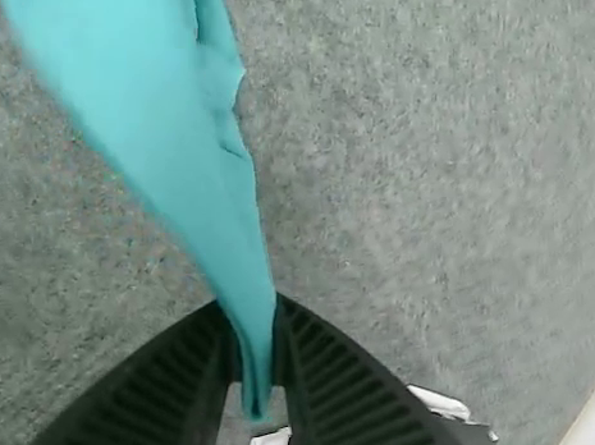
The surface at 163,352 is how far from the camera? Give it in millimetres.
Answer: 109 mm.
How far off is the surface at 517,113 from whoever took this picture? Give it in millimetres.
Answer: 418 mm.
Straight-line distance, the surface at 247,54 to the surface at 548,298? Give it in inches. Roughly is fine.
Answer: 13 in.
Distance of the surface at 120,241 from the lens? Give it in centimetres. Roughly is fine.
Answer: 27 cm.
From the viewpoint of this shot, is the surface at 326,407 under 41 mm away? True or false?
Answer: False.
